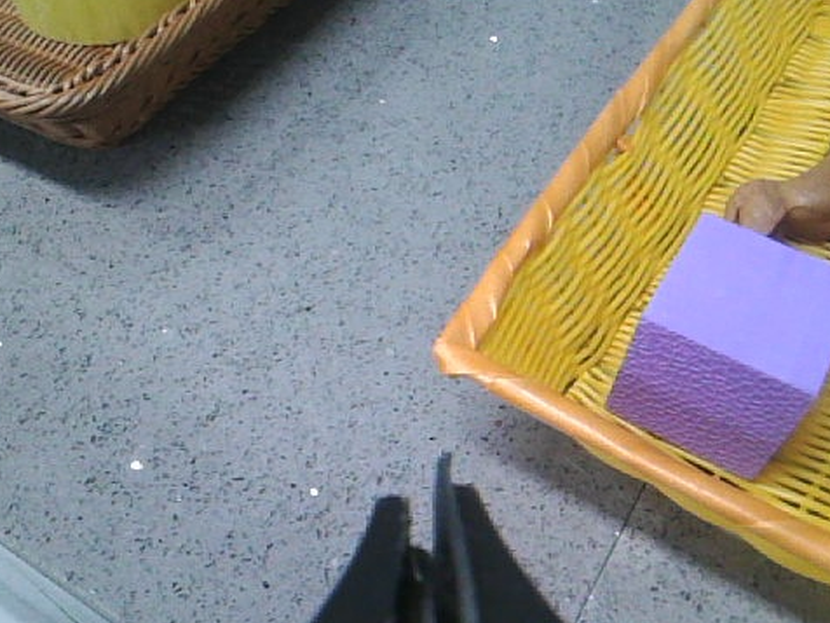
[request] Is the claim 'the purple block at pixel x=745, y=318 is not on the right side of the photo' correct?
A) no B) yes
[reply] A
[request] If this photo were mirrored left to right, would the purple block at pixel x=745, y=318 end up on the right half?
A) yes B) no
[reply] B
